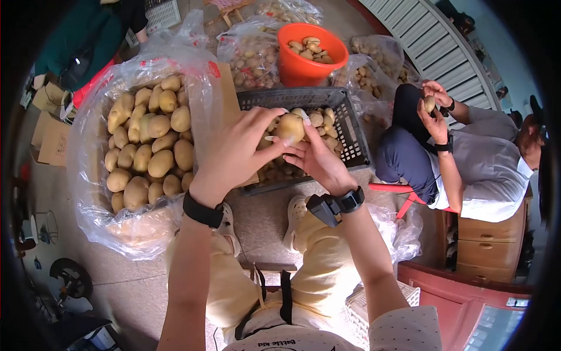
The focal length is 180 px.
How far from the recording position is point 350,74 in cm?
78.5

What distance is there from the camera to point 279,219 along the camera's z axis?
793mm

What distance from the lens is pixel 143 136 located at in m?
0.318

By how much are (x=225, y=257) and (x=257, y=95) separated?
0.527 metres

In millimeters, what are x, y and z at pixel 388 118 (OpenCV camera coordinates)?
(657, -398, 887)

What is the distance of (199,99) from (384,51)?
1.502 m

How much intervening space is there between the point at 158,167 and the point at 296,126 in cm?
28.9

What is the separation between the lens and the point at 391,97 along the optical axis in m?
1.021

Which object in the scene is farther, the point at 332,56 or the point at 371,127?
the point at 371,127

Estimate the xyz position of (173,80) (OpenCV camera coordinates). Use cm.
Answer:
(-27.7, -27.2, 35.1)

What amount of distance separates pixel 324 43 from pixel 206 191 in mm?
987

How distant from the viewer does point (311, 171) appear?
32.5 cm

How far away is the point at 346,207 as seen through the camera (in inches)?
11.29

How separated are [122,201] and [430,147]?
3.591 feet

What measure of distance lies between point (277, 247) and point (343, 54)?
1012 millimetres

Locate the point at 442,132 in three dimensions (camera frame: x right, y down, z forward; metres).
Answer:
(0.523, -0.167, 0.377)

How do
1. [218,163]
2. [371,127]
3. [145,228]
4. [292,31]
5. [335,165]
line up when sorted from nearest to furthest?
[218,163] < [335,165] < [145,228] < [292,31] < [371,127]

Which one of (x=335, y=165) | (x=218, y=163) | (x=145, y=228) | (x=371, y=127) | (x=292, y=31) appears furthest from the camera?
(x=371, y=127)

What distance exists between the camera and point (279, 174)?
0.772 meters

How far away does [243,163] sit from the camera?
0.728ft

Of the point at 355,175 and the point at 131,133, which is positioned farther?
the point at 355,175

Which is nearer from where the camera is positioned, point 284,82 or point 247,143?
point 247,143

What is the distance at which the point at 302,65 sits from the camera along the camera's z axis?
61.8 centimetres
